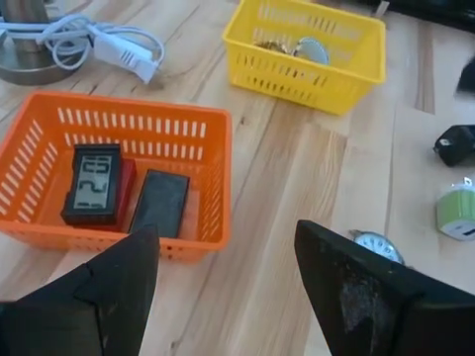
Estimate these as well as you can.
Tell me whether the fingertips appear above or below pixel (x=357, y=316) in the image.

above

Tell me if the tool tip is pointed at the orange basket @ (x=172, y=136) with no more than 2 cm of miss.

nope

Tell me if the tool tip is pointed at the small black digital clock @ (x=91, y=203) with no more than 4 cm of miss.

nope

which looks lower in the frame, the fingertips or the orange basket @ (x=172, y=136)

the fingertips

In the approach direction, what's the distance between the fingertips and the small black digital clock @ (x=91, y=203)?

around 10.4 cm

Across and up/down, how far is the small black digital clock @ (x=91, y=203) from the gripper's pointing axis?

left 8.6 cm, down 3.4 cm

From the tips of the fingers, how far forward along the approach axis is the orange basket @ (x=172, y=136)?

around 16.2 cm

